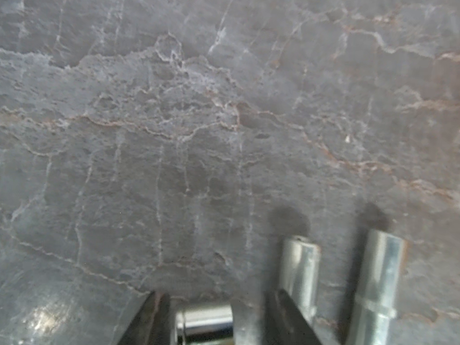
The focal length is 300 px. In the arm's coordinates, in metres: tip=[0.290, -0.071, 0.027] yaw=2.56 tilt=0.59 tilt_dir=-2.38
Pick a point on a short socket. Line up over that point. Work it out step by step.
Short socket: at (204, 326)
Where the gripper would land: (207, 275)
Offset right in the image ≈ -0.002 m
Offset up in the image ≈ -0.013 m
Image right, in the arm's axes = (cos(yaw), sin(yaw)) = (cos(2.56), sin(2.56)) = (-0.836, 0.549)
Image up, in the arm's axes = (-sin(yaw), cos(yaw)) = (-0.549, -0.836)
Move = offset right × image right + offset up × image up = -0.002 × (-0.836, 0.549) + (-0.013) × (-0.549, -0.836) = (0.009, 0.010) m
New position = tip + move = (0.290, -0.071) + (0.009, 0.010) = (0.299, -0.061) m
Distance to move = √(0.009² + 0.010²) = 0.013 m
Lined up to begin with (within 0.02 m)? 0.013 < 0.02, so yes
